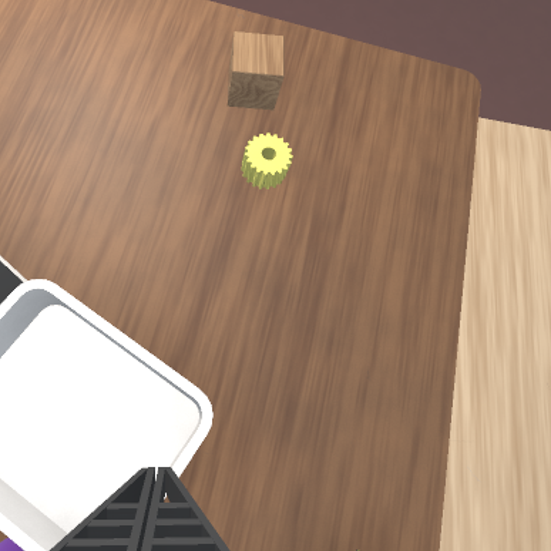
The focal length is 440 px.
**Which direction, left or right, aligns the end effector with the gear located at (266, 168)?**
Right.

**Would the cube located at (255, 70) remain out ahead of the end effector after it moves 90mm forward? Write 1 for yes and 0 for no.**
1

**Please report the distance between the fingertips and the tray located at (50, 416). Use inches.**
6.0in.

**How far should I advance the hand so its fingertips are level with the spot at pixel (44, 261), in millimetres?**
168mm.

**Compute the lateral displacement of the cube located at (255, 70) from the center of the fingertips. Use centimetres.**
Right: 4.5cm.

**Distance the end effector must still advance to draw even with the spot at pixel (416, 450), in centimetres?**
12.9cm.

